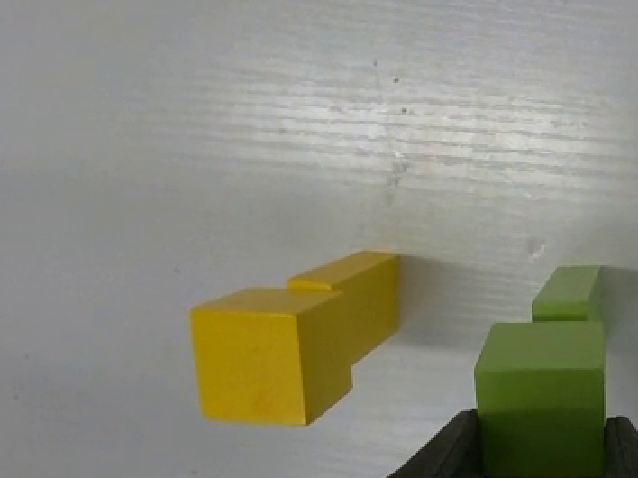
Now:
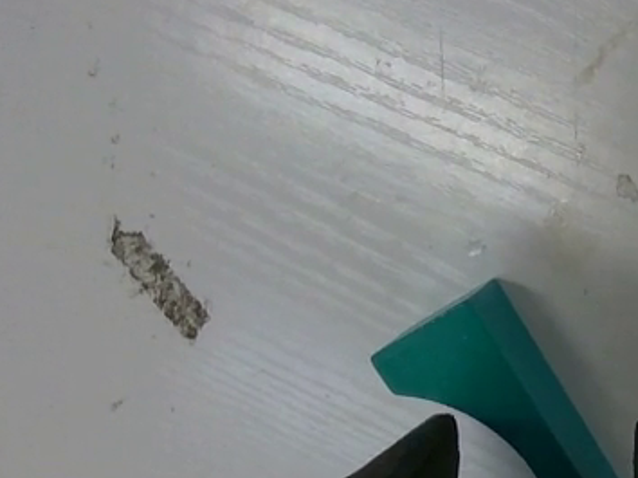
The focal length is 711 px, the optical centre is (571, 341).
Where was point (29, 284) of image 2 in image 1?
out of view
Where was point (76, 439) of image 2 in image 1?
[308, 27]
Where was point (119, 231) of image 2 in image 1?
out of view
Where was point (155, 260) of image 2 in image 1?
out of view
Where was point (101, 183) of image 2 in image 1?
out of view
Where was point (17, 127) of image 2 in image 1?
out of view
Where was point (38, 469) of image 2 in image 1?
[282, 75]
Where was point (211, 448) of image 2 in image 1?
out of view
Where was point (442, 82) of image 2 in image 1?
out of view
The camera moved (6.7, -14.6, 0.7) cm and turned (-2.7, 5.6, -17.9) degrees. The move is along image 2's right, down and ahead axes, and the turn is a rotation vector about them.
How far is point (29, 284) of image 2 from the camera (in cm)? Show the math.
Same point in image 1: out of view, so can't triangulate
Depth ≈ 17.1 cm
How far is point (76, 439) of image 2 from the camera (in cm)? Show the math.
Same point in image 1: (308, 27)
Lens distortion: too large to triangulate
Depth ≈ 18.2 cm
